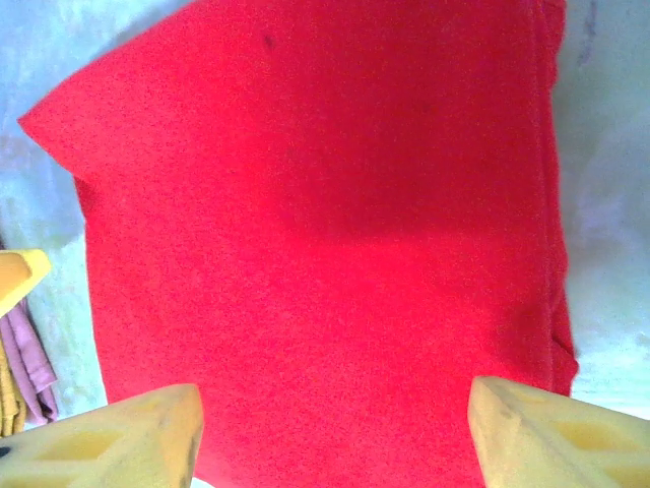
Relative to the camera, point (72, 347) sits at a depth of 34.3 cm.
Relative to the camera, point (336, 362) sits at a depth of 14.9 cm.
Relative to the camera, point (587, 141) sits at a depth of 11.0 cm.
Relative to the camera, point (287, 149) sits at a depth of 14.4 cm.
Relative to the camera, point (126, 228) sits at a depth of 19.6 cm.
